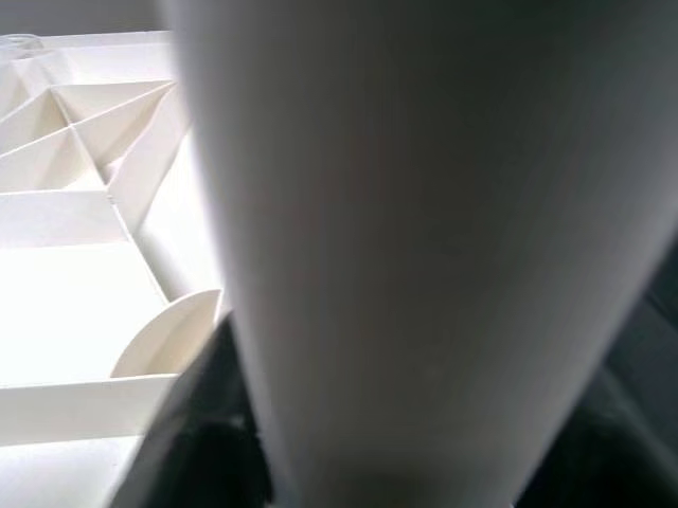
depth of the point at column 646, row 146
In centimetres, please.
4.9 centimetres
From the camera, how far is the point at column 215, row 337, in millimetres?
73 millimetres
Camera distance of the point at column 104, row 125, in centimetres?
26.9 centimetres
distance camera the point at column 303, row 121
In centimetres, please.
4.9 centimetres
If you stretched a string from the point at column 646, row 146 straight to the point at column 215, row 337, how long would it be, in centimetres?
6.6 centimetres
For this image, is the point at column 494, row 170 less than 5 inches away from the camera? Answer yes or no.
yes
